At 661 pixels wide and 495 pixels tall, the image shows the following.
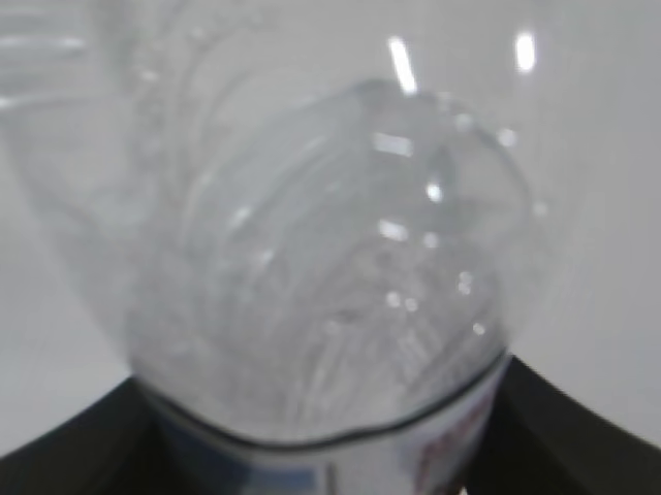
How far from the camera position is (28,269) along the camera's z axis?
31.2 centimetres

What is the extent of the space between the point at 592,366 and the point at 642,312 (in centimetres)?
4.1

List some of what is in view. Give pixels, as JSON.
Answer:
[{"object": "bottle", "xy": [331, 257]}]

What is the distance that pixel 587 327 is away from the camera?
0.296 metres

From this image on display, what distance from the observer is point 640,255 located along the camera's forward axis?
0.961 feet

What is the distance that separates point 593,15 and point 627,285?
0.544 ft

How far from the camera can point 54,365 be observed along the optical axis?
0.339 meters

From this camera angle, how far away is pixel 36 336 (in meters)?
0.324

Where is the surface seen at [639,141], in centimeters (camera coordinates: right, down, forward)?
(18.1, -5.2, 30.2)

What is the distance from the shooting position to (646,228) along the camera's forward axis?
293 mm

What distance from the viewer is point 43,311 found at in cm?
32.6

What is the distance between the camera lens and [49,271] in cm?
32.6

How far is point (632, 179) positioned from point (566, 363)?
114 millimetres

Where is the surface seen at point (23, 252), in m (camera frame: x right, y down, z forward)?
(-0.186, 0.014, 0.308)
